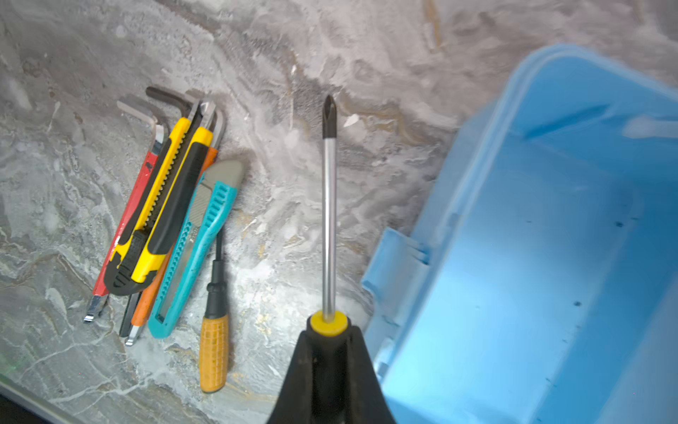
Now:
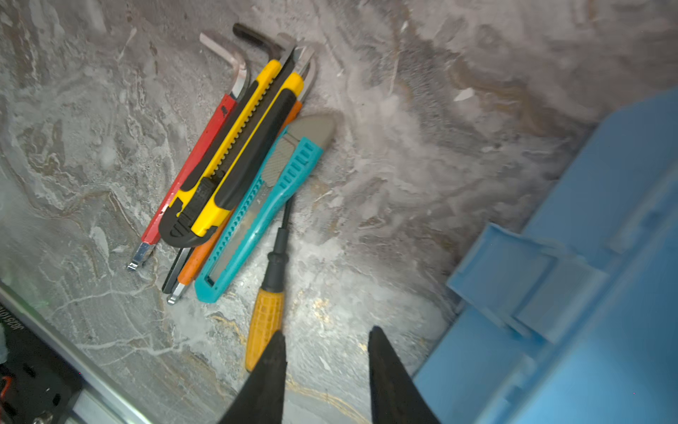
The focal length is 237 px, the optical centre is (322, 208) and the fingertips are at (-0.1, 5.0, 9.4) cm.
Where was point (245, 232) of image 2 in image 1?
[184, 270]
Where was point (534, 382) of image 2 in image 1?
[393, 356]
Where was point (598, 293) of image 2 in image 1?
[424, 282]
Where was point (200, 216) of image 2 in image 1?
[137, 265]
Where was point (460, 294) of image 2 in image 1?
[369, 290]
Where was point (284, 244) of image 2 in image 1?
[220, 274]
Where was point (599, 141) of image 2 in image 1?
[456, 145]
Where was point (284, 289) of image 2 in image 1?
[228, 312]
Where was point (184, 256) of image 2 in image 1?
[134, 300]
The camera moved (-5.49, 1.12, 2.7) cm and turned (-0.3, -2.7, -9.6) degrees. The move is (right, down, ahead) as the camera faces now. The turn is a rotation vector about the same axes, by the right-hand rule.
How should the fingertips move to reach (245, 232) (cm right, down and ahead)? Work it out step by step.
Same point in image 1: (184, 270)
Lens distortion: small
Corrected for the turn = (184, 270) rotated by (0.3, 2.7, 9.6) degrees = (191, 245)
Disparity in x = 191 - 245 = -54 px
Pixels from centre = 191 - 322 = -131 px
Depth = (focal length × move right - pixels from centre × move ahead) / disparity = (237 × (-5.49) - (-131) × 2.7) / (-54) = (-1301.13 - (-353.7)) / (-54) = -947.43 / (-54) = 17.5 cm
Right of the camera = (x - centre x) × depth / focal length = (245 - 322) × 17.5 / 237 = -5.7 cm
Down from the camera = (y - centre y) × depth / focal length = (232 - 208) × 17.5 / 237 = 1.8 cm
From the fingertips = (right, down, depth) - fingertips = (-5.7, 1.8, 17.5) - (-0.1, 5.0, 9.4) = (-5.6, -3.2, 8.1) cm
Between the fingers? no
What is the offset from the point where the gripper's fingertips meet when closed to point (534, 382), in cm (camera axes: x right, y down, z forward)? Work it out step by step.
Same point in image 1: (393, 356)
Lens distortion: small
Corrected for the turn = (393, 356) rotated by (0.3, 2.7, 9.6) degrees = (379, 367)
Disparity in x = 379 - 534 = -155 px
Pixels from centre = 379 - 322 = 57 px
Depth = (focal length × move right - pixels from centre × move ahead) / disparity = (237 × (-5.49) - 57 × 2.7) / (-155) = (-1301.13 - 153.9) / (-155) = -1455.03 / (-155) = 9.4 cm
Right of the camera ≈ 8.4 cm
Down from the camera ≈ 6.5 cm
From the fingertips = (right, down, depth) - fingertips = (8.4, 6.5, 9.4) - (-0.1, 5.0, 9.4) = (8.5, 1.5, 0.0) cm
Between the fingers? no
